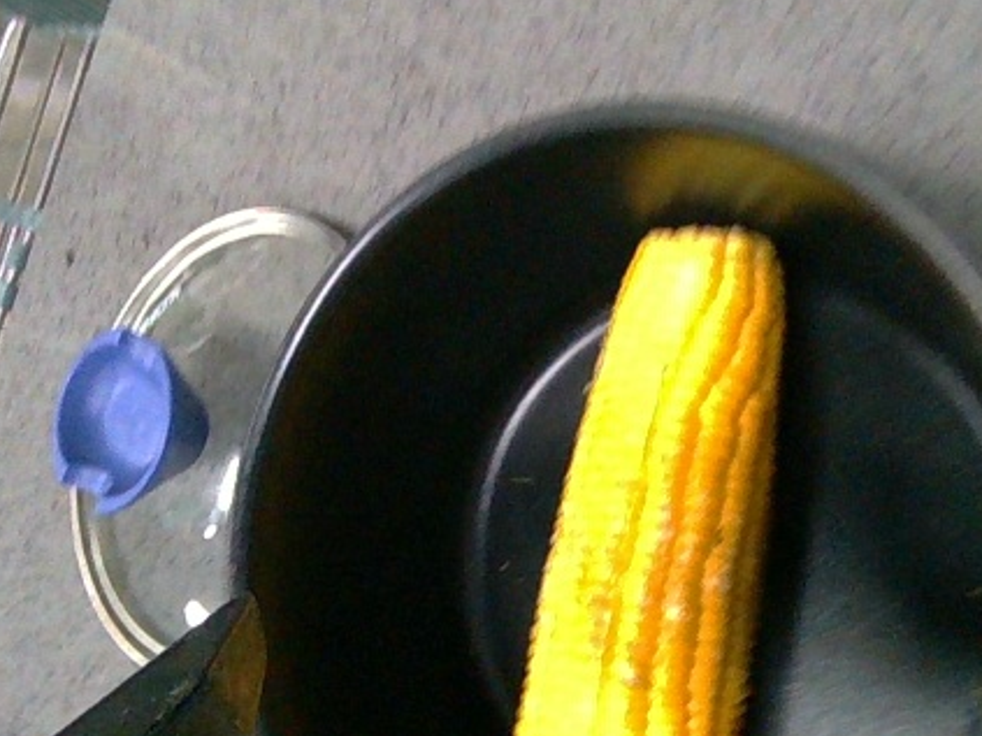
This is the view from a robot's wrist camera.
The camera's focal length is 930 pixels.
Input: Camera view: the corn @ 641,641 left or right of the gripper? Tell me briefly.
Output: Right, as far as I can tell.
Input: how far do the fingers have to go forward to get to the corn @ 641,641
I need it in cm. Tell me briefly.
Output: Estimated 7.2 centimeters.
Input: Which way to the pot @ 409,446 from the tool tip, left or right? Tell me briefly.
Output: Left!
Input: With 30 centimeters more along my pointing direction, would I still be short of the pot?
Output: nope
Input: I'd like to know the vertical offset, gripper frame, from my fingers' line to the corn @ 641,641. I need it in cm. Tell me briefly.
Output: Offset is 7.3 centimeters down.
